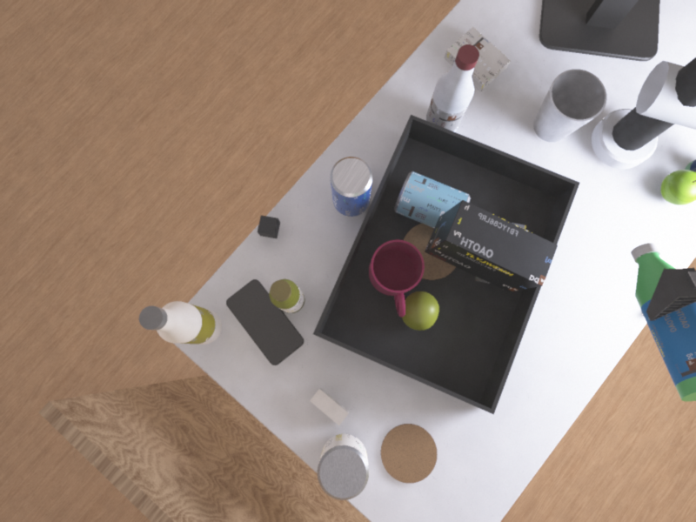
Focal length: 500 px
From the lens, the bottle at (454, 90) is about seventy-five centimetres away.
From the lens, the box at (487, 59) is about ninety-one centimetres away.
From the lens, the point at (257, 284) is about eighty-six centimetres away.
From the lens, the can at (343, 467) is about seventy-one centimetres away.
